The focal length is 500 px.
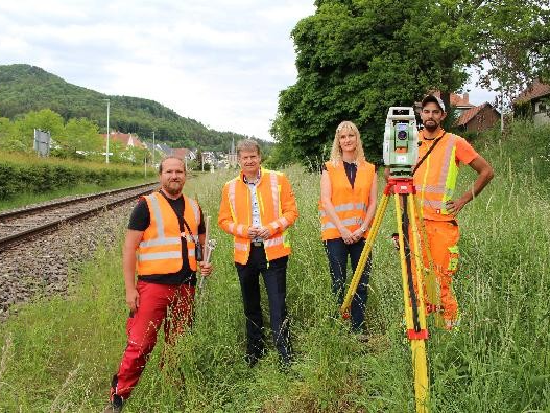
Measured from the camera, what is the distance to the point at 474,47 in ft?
45.6

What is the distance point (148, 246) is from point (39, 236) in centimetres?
803

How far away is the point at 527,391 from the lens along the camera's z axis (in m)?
2.25

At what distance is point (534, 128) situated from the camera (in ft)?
44.3

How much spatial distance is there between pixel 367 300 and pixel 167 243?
180cm

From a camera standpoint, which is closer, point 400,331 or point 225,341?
point 400,331

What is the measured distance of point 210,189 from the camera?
14163mm

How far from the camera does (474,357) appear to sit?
8.07 ft

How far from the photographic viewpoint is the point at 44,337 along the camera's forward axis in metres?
4.33

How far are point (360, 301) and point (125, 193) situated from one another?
76.6 ft

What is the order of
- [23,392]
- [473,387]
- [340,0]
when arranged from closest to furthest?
1. [473,387]
2. [23,392]
3. [340,0]

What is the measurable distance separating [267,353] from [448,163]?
1.97 meters

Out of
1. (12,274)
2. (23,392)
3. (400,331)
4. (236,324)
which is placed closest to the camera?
(400,331)

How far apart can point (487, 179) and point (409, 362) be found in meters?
1.63

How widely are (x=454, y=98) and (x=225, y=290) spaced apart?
207ft

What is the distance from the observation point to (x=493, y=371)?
2.23 meters

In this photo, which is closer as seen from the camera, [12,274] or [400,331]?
[400,331]

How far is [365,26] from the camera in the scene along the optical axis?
22.3 m

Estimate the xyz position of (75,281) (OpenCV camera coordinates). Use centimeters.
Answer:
(-272, 102, 690)

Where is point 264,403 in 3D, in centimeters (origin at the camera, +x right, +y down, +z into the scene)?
(-6, 123, 316)

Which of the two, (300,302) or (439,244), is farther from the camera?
(300,302)

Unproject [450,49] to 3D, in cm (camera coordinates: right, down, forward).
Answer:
(675, -602, 1928)

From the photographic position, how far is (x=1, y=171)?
55.3 ft
